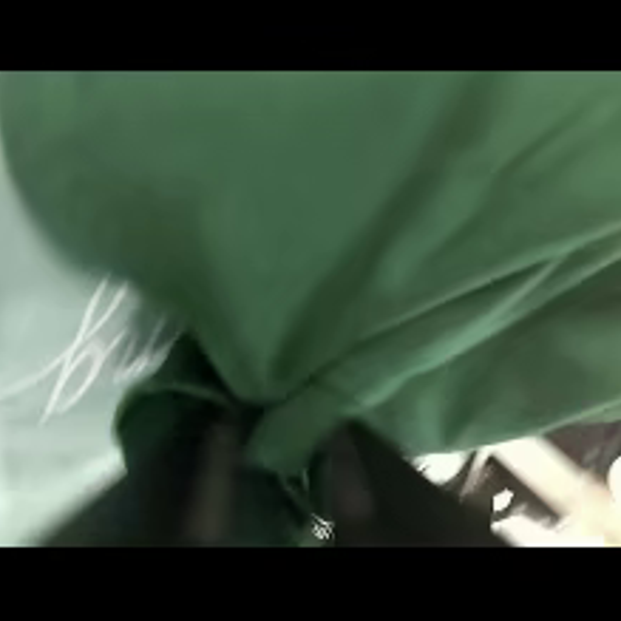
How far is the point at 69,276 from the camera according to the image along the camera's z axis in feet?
0.504

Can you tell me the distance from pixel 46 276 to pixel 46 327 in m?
0.013

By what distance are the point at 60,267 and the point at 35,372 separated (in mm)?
27

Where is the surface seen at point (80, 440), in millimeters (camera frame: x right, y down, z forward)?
(-61, 35, 180)

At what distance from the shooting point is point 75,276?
15.5 centimetres

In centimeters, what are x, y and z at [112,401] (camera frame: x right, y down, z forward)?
(-5.4, 2.5, 18.3)

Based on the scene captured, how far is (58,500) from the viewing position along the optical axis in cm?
18.2

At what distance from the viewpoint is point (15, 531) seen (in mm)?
174

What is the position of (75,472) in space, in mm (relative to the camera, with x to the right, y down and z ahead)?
(-64, 44, 183)

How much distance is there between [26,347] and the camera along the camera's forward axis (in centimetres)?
15.2

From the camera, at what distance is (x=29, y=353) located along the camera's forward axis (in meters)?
0.154

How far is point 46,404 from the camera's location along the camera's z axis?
16.4 centimetres

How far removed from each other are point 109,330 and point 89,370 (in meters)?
0.011

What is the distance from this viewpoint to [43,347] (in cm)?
15.7

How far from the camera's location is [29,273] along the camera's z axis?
0.145 metres
